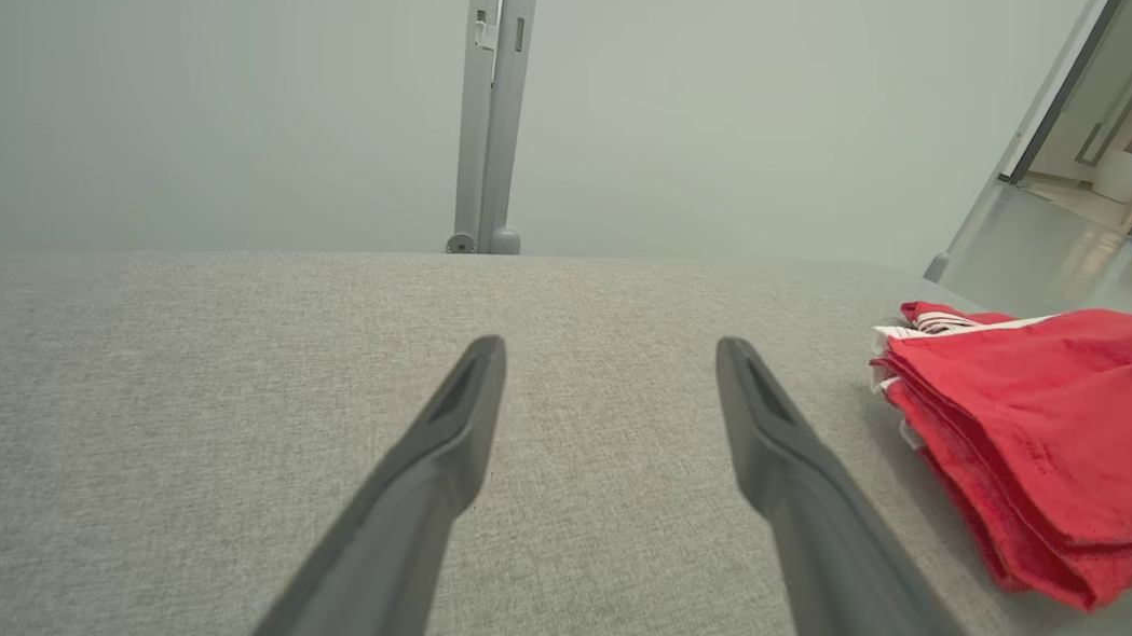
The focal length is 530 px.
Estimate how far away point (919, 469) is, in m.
0.268
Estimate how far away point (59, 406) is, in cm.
19.2
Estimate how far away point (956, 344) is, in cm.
28.0
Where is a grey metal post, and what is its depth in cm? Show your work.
Position in the image: (501, 107)
Edge pixels: (462, 101), (522, 105)
Apparent size = √((522 - 462)² + (105 - 101)²) = 60 px
Physical size ≈ 7.3 cm
Distance from the camera = focal length × physical size / apparent size = 530 × 7.3 / 60 = 64.5 cm
